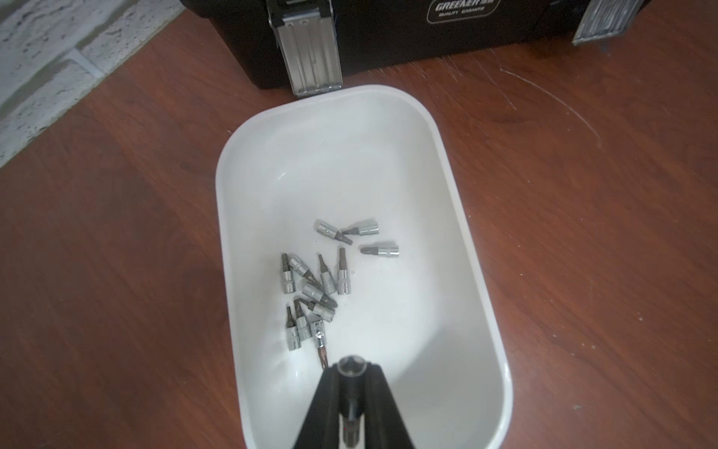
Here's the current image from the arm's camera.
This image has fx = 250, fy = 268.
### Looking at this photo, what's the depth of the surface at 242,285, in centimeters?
Roughly 18.3 cm

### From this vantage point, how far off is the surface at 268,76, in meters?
Roughly 0.253 m

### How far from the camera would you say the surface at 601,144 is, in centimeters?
Roughly 23.3 cm

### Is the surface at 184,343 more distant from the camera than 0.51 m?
No

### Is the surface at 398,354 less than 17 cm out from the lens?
No

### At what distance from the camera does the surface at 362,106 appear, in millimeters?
Roughly 231 mm

